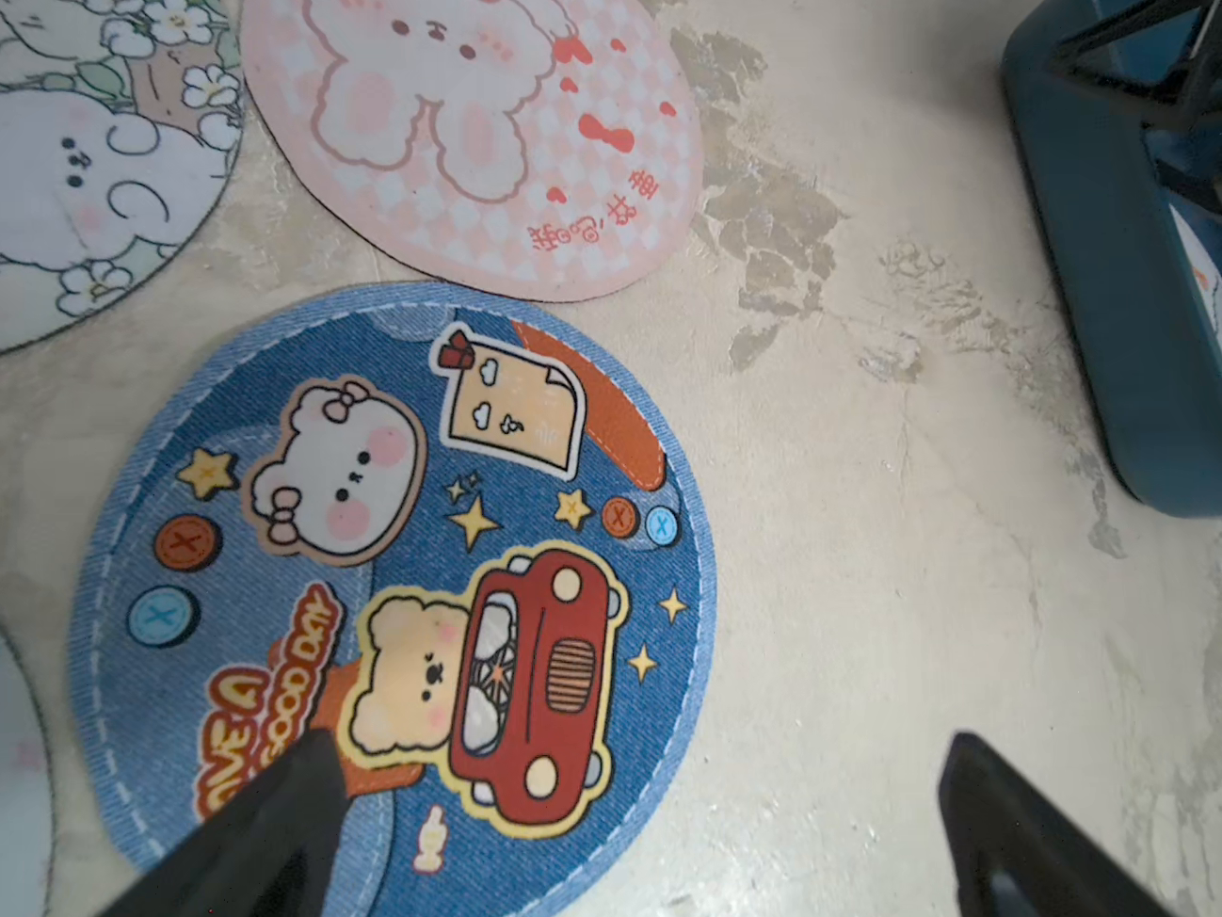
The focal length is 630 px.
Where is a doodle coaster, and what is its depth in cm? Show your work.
Position in the image: (363, 562)
Opposite edges: (128, 463), (669, 780)
Size in the image = sqrt((669 - 128)^2 + (780 - 463)^2) = 627 px
Physical size ≈ 17.3 cm
Distance from the camera = focal length * physical size / size in the image = 630 * 17.3 / 627 = 17.4 cm
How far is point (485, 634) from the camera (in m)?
0.19
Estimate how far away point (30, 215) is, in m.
0.16
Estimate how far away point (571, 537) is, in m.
0.21
